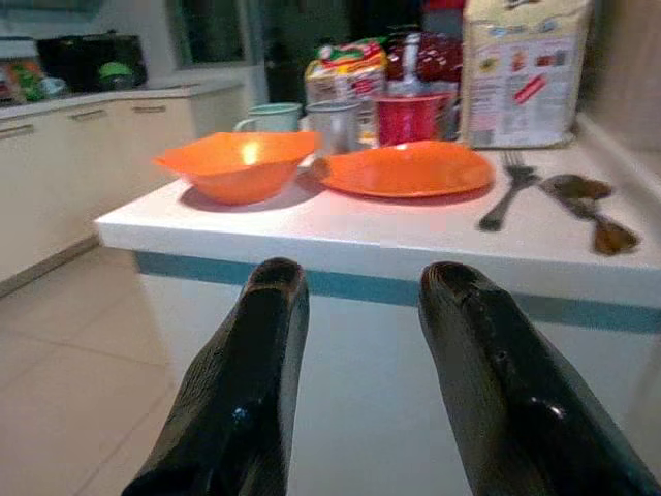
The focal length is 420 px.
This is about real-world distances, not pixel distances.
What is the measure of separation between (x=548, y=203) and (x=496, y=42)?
0.267 metres

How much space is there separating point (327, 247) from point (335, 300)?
0.070m

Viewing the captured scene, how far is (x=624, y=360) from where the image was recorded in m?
0.345

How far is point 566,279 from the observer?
0.317 metres

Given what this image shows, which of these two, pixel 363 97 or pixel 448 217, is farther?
pixel 363 97

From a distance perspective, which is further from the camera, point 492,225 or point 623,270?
point 492,225

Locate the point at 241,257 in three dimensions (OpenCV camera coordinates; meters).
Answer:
(-0.089, 0.015, 0.418)

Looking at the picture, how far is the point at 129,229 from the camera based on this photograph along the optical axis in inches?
17.63

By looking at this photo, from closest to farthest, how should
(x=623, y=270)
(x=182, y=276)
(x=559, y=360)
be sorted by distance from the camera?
1. (x=559, y=360)
2. (x=623, y=270)
3. (x=182, y=276)

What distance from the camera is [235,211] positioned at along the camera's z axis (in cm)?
46.0

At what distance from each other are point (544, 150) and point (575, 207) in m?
0.223

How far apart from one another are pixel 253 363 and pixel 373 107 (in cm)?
63.2

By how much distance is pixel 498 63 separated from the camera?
56.2 cm

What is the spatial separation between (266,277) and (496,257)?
0.282 m

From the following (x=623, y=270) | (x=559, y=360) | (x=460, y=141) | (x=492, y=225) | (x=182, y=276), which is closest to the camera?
(x=559, y=360)

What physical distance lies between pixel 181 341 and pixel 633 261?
1.603ft

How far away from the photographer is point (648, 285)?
299 millimetres

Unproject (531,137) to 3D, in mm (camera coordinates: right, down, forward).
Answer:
(282, -147, 586)

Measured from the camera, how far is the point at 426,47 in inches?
26.31

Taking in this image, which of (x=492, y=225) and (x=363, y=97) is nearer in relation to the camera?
(x=492, y=225)

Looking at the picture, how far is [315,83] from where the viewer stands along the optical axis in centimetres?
73.7

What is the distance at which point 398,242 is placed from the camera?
36.2cm

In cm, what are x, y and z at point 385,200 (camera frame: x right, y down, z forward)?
(6.0, -4.5, 45.4)
